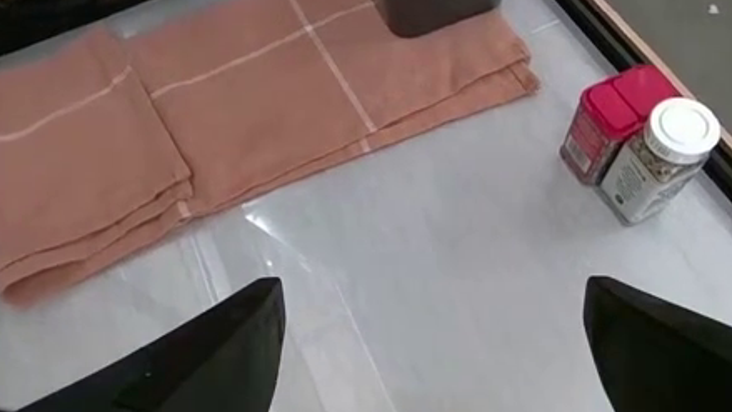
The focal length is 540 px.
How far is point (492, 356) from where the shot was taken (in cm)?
40.0

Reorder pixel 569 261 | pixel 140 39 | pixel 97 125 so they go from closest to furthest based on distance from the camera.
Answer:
pixel 569 261 → pixel 97 125 → pixel 140 39

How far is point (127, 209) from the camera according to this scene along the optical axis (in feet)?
1.557

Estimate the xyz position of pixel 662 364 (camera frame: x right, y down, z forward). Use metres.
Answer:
(0.044, 0.024, 0.079)

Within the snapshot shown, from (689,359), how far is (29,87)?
2.044 ft

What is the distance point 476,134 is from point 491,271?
13.0cm

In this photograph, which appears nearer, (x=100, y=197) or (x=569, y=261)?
(x=569, y=261)

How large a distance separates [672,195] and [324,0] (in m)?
0.387

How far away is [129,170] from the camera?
49.5 centimetres

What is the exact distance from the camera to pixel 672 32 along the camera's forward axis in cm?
163.4

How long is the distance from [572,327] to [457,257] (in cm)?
10.2

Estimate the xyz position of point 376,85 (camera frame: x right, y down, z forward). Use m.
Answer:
(0.010, -0.114, 0.517)

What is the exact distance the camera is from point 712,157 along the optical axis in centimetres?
44.1

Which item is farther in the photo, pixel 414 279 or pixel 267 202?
pixel 267 202

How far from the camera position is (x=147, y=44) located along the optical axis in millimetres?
568

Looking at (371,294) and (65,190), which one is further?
(65,190)

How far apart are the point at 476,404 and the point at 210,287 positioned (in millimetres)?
227

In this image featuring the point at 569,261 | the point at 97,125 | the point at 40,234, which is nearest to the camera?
the point at 569,261

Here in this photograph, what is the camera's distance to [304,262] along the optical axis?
1.470 feet

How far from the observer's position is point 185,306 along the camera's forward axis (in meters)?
0.441

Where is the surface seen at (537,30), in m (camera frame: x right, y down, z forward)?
(0.172, -0.175, 0.534)

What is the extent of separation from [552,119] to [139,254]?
1.251ft

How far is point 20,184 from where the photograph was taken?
0.492m
